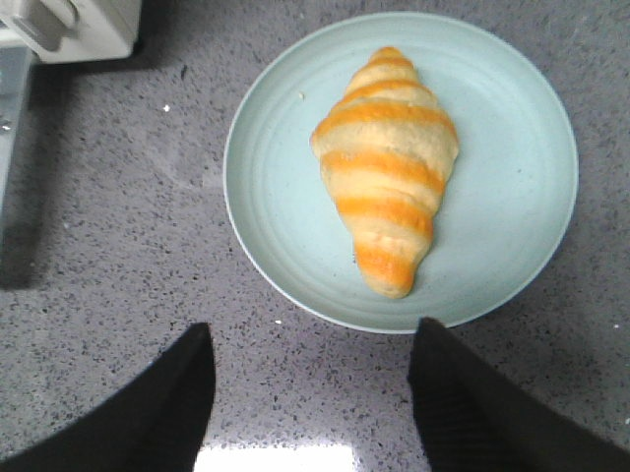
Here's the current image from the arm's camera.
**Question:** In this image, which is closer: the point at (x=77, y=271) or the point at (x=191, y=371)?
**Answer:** the point at (x=191, y=371)

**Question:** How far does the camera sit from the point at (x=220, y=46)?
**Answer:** approx. 346 mm

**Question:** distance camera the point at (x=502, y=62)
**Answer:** approx. 292 mm

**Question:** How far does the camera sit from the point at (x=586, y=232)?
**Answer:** approx. 276 mm

